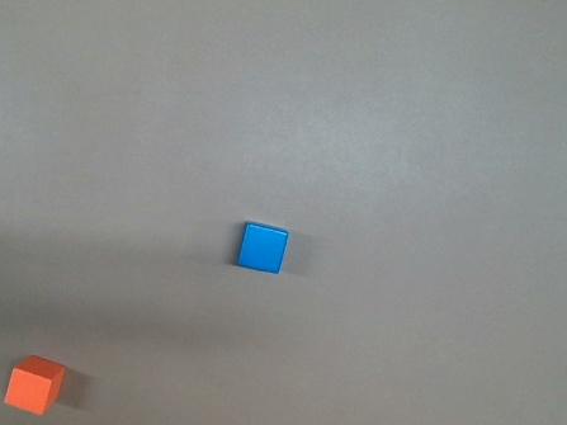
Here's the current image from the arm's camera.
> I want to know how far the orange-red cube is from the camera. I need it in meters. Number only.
0.602
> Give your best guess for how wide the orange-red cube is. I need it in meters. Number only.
0.058
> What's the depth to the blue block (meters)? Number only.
0.566
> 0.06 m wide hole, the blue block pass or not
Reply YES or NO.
YES
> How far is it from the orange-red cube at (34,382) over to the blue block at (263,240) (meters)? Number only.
0.330
